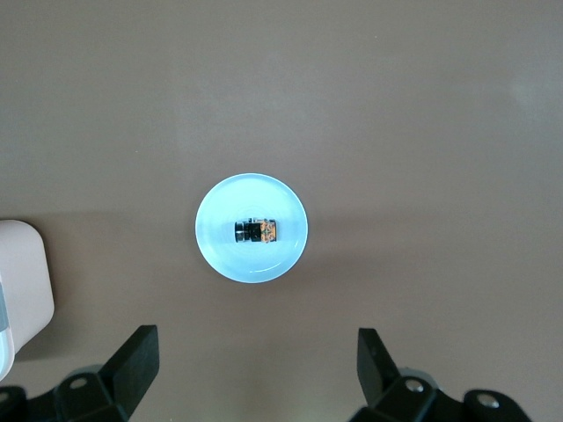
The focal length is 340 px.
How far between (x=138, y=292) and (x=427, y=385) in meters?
0.578

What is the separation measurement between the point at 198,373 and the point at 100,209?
33.8cm

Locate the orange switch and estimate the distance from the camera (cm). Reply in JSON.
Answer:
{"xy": [256, 231], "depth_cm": 55.0}

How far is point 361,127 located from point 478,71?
0.688 ft

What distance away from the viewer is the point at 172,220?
0.574m

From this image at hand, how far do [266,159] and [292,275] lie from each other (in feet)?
0.670

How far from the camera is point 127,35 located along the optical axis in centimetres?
52.9

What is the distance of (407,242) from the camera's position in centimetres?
58.9

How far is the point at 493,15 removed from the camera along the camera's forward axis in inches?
21.13

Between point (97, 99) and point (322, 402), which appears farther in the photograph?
point (322, 402)

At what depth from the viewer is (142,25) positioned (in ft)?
1.730

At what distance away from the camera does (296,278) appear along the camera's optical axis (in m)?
0.594

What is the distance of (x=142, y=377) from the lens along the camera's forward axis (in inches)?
5.24

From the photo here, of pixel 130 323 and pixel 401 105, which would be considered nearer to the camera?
pixel 401 105

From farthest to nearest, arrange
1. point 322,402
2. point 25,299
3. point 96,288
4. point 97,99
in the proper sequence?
1. point 322,402
2. point 96,288
3. point 97,99
4. point 25,299

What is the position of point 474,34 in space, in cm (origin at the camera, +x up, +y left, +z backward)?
(28.5, -30.6, -54.0)

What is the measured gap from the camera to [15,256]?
48.1cm

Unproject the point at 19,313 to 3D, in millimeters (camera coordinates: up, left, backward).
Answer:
(-144, 374, -478)
